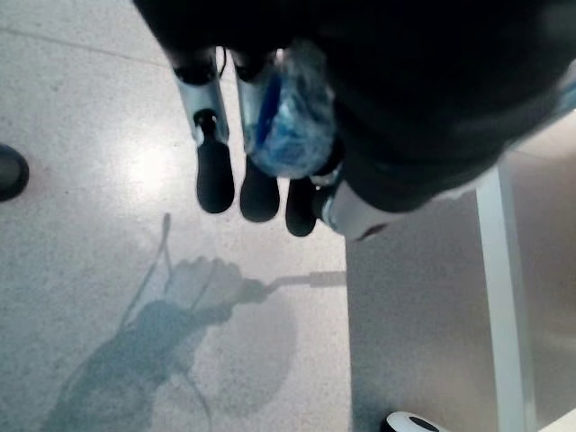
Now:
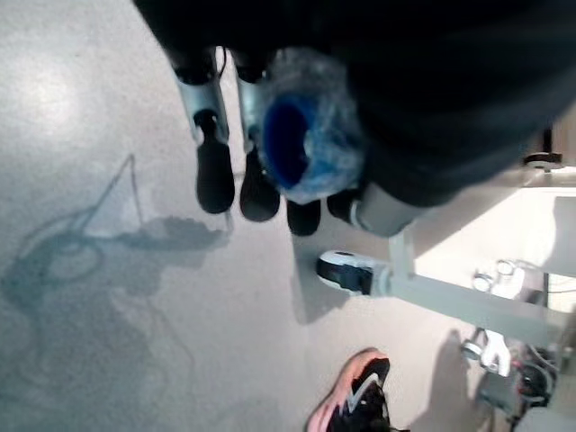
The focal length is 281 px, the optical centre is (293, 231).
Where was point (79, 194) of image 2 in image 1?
[130, 278]
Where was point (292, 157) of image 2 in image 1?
moved
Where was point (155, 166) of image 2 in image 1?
[217, 258]
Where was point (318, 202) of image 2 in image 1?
moved
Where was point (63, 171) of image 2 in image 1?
[123, 251]
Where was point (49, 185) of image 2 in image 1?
[103, 264]
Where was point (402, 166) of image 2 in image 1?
on the gripper
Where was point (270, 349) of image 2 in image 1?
out of view
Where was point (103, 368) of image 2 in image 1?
out of view
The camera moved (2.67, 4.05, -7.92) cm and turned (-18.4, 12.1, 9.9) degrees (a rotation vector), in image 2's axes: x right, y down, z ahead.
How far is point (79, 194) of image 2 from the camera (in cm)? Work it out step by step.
In image 1: (130, 278)
Lens distortion: small
With the camera's turn undone = (130, 278) rotated by (18.4, -12.1, -9.9) degrees = (47, 224)
Parallax in x = 47 - 79 = -32 px
Pixels from centre = 47 - 293 = -246 px
Depth = (focal length * move right - pixels from centre * move ahead) / parallax = (281 * 2.67 - (-246) * (-7.92)) / (-32) = (750.27 - 1948.32) / (-32) = -1198.05 / (-32) = 37.4 cm
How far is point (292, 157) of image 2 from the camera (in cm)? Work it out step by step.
In image 1: it moved, so can't triangulate
Depth: about 8.8 cm
